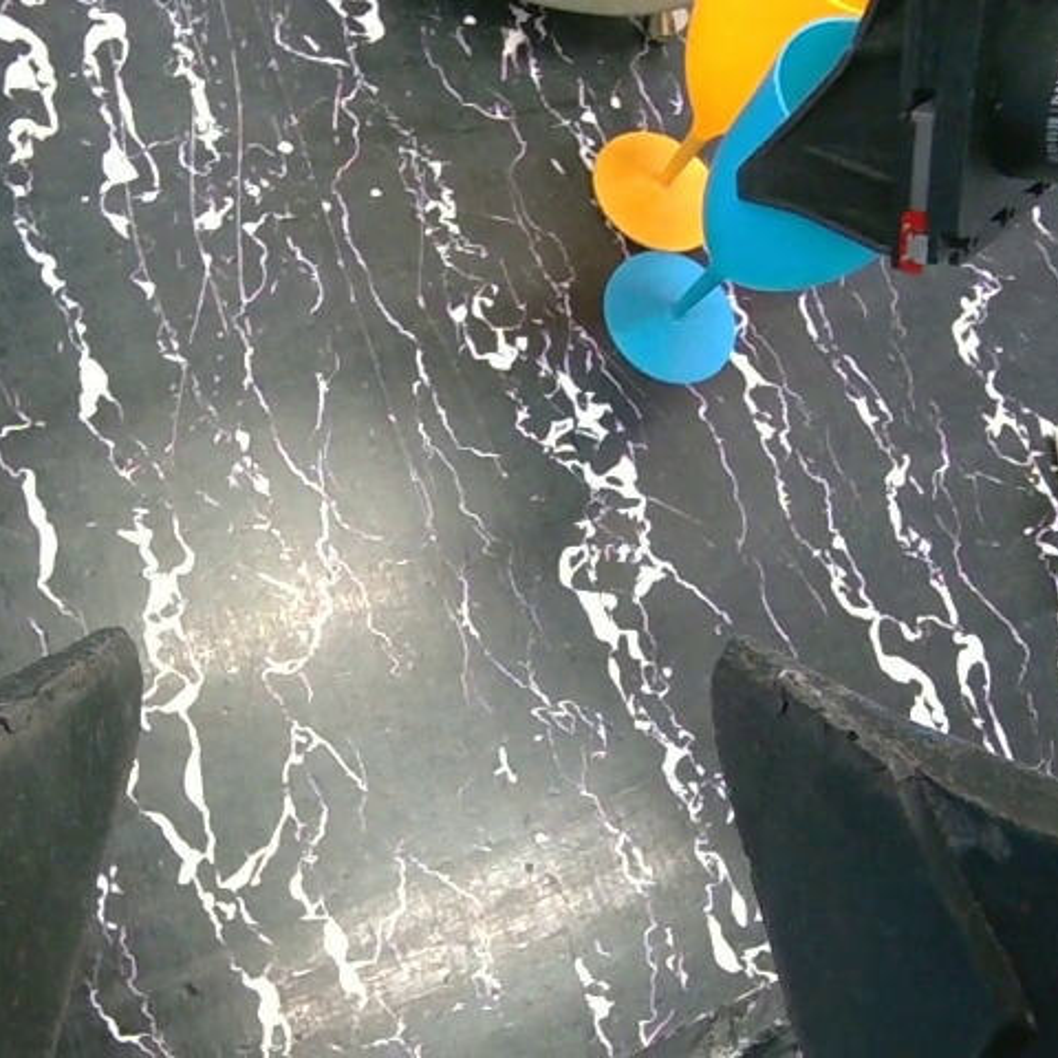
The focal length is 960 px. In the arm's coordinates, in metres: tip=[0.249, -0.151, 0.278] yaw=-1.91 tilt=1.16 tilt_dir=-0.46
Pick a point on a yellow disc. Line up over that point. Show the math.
Yellow disc: at (653, 210)
Spot straight below the gripper: (266, 745)
Gap right in the picture ~ 0.191 m
Gap up in the picture ~ 0.283 m
Picture right, in the arm's axes = (cos(yaw), sin(yaw)) = (cos(-1.91), sin(-1.91)) = (-0.333, -0.943)
Picture up, in the arm's axes = (-sin(yaw), cos(yaw)) = (0.943, -0.333)
Move = gap right * picture right + gap up * picture up = 0.191 * (-0.333, -0.943) + 0.283 * (0.943, -0.333) = (0.203, -0.274) m
New position = tip + move = (0.249, -0.151) + (0.203, -0.274) = (0.452, -0.425) m
Distance to move = sqrt(0.203**2 + (-0.274)**2) = 0.341 m
Lined up before the move (within 0.02 m)? 0.341 >= 0.02, so no
